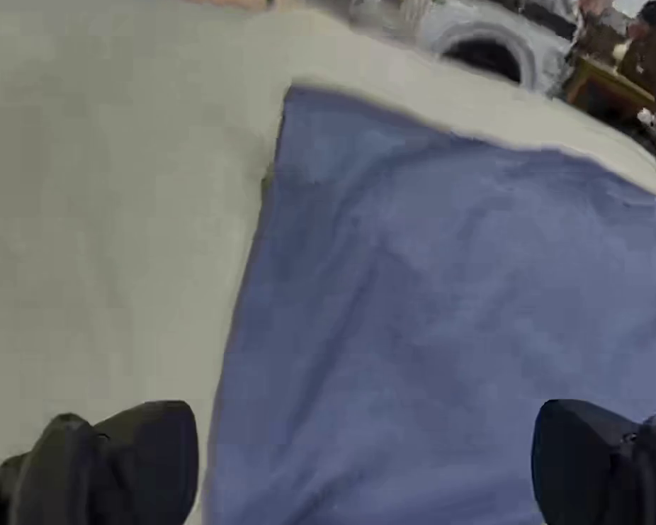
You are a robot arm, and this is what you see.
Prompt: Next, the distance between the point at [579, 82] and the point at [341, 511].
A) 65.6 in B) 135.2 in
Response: A

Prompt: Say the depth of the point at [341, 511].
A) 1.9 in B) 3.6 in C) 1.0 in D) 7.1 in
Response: D

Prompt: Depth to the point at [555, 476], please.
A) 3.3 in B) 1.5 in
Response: A

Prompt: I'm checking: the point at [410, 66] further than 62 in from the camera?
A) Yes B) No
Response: B

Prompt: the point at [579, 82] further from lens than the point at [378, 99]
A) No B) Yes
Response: B

